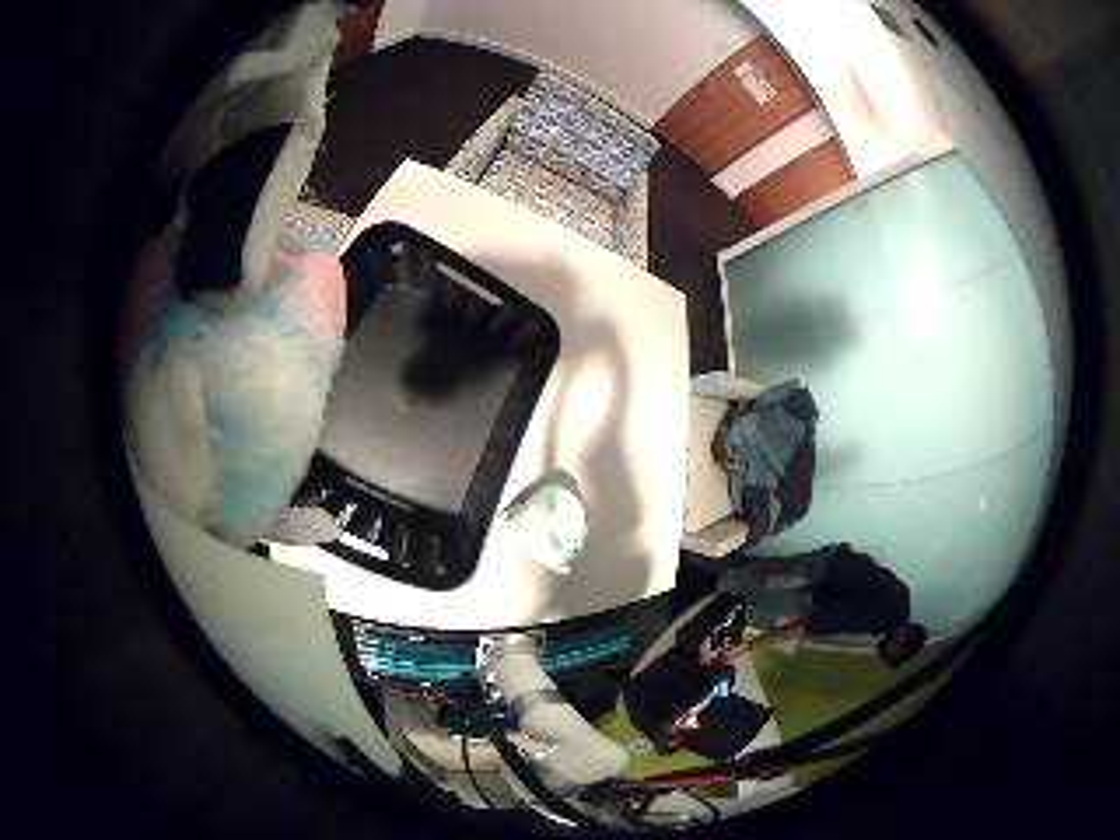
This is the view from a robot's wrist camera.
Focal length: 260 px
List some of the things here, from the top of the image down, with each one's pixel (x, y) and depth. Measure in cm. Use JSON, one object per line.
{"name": "patterned armchair", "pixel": [558, 148], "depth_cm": 95.4}
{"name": "white chair", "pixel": [712, 526], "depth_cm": 103.5}

